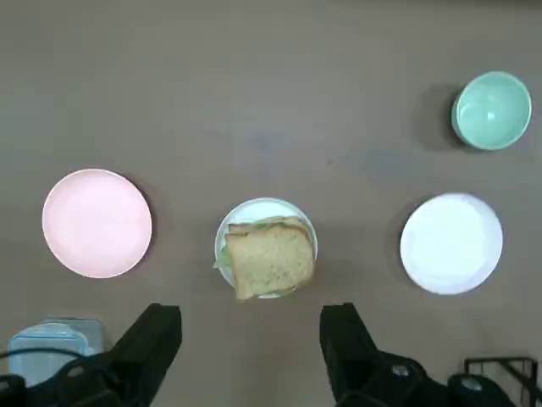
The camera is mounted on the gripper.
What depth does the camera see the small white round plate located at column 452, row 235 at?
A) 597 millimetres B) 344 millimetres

A

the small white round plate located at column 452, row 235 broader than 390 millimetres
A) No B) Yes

A

